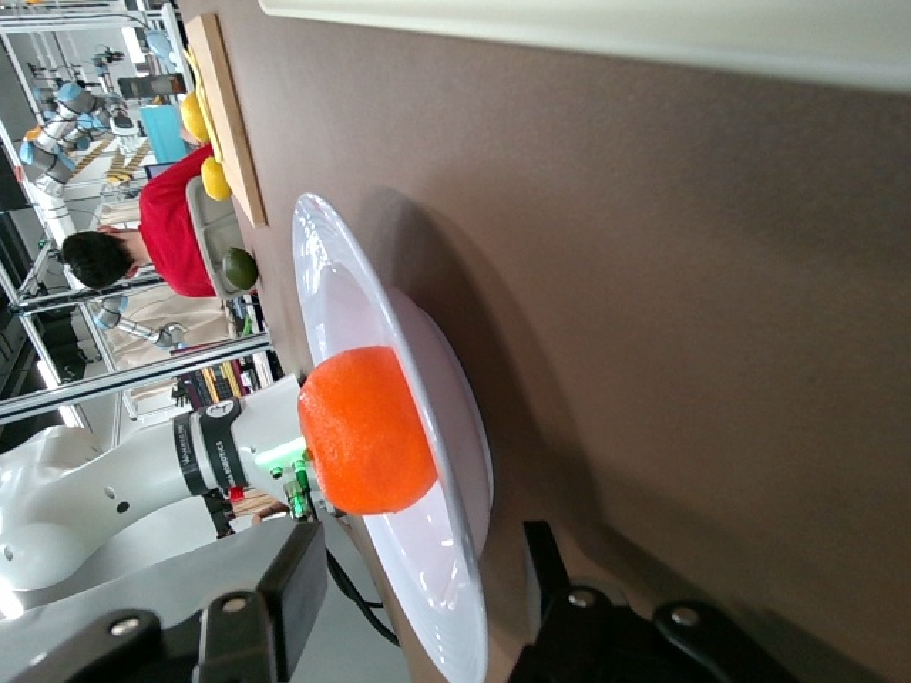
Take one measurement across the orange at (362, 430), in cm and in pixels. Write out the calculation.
Real size ≈ 6.5 cm
Endpoints: (337, 355), (390, 512)
Apparent size = sqrt((390 - 337)^2 + (512 - 355)^2) = 166 px
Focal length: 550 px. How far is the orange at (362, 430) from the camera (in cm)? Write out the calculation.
Distance from the camera = focal length * real size / apparent size = 550 * 6.5 / 166 = 21.5 cm
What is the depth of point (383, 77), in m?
0.207
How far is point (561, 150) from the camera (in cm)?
12.3
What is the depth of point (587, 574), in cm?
16.8
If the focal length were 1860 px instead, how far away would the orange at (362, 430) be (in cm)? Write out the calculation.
Distance from the camera = focal length * real size / apparent size = 1860 * 6.5 / 166 = 72.8 cm
